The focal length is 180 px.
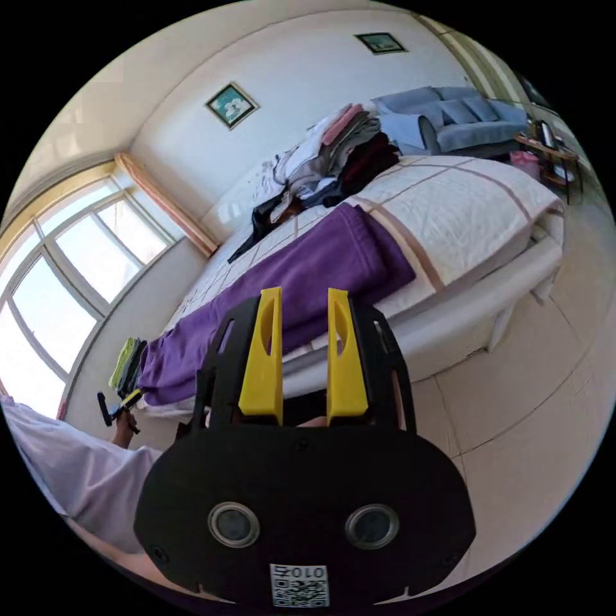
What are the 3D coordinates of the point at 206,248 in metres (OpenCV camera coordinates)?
(-1.239, -0.793, 1.882)

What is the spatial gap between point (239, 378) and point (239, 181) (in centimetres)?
231.9

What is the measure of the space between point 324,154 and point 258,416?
47.2 centimetres

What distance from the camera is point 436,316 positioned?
194 mm

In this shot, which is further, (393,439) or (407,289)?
(407,289)

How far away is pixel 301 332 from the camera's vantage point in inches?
8.90

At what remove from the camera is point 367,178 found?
1.144 ft

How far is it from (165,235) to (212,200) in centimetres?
73.1

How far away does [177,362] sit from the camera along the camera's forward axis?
396 millimetres

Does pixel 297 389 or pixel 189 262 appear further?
pixel 189 262

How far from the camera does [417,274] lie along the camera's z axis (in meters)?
0.17

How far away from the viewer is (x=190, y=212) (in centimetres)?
175.4

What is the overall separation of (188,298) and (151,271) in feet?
2.43

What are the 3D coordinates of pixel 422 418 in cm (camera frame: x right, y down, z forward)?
(36.2, 33.1, 45.1)

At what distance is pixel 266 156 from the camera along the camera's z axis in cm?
146.9

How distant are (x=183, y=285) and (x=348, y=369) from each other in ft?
6.41

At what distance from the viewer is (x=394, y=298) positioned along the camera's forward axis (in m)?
0.18

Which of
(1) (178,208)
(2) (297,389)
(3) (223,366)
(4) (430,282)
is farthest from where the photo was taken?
(1) (178,208)

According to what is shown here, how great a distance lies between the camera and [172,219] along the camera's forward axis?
1535 mm

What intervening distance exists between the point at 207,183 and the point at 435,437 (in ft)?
9.03

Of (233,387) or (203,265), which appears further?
(203,265)

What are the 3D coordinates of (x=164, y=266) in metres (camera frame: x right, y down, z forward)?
(-1.442, -0.475, 1.408)

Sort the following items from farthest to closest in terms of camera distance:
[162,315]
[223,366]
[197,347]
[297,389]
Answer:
1. [162,315]
2. [197,347]
3. [297,389]
4. [223,366]
